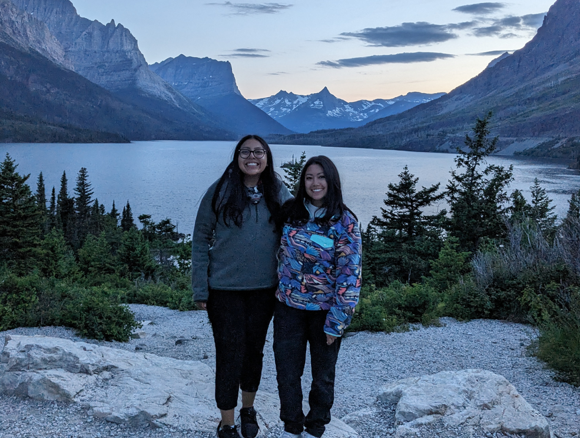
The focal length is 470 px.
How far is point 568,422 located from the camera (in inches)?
164

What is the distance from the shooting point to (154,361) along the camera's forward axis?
5092 mm

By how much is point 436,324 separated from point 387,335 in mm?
970

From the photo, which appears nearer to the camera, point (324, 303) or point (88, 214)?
point (324, 303)

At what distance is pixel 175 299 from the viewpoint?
11.1m

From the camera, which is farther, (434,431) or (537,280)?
(537,280)

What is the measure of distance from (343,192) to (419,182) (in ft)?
226

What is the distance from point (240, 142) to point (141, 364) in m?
2.78

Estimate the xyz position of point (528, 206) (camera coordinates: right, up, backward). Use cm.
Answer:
(1187, 60, -2348)

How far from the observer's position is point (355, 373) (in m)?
6.29

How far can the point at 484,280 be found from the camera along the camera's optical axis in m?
8.70

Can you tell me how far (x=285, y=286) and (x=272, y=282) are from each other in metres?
0.15

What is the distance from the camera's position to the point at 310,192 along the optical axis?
10.9ft

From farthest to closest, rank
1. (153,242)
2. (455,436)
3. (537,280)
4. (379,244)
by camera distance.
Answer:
(153,242)
(379,244)
(537,280)
(455,436)

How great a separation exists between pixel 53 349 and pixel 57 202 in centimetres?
6753

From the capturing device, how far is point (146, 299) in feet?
38.7

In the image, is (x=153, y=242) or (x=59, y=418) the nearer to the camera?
(x=59, y=418)

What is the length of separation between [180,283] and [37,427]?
10740 mm

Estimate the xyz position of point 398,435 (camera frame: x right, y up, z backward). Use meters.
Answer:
(0.90, -1.78, -3.89)

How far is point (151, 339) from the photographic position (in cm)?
763

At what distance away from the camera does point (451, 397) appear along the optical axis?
4.18 metres

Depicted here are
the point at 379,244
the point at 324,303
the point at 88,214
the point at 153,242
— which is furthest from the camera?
the point at 88,214

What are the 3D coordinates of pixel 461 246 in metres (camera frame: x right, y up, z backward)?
(7.58, -1.23, -20.80)
